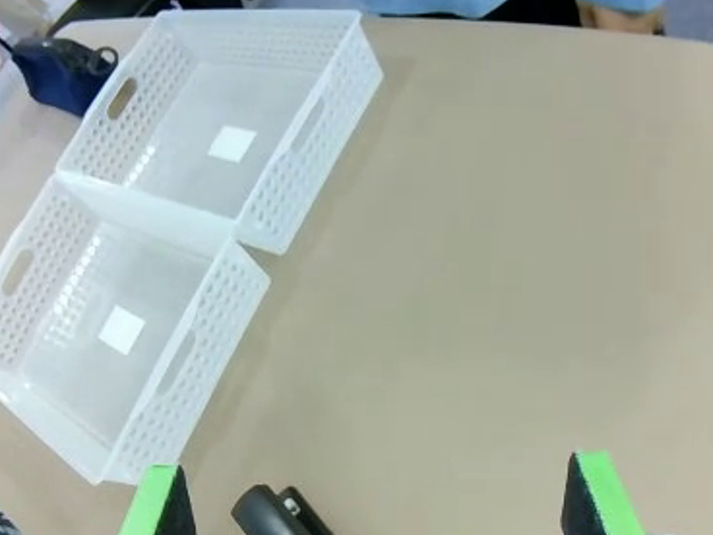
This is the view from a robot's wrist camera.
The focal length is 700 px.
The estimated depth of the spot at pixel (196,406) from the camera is 53.5cm.
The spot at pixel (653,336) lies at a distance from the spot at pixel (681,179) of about 11.5cm.
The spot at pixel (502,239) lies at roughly 48.8cm from the camera.
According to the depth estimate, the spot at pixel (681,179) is 44.3cm from the camera.
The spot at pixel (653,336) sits 40.8cm from the camera.
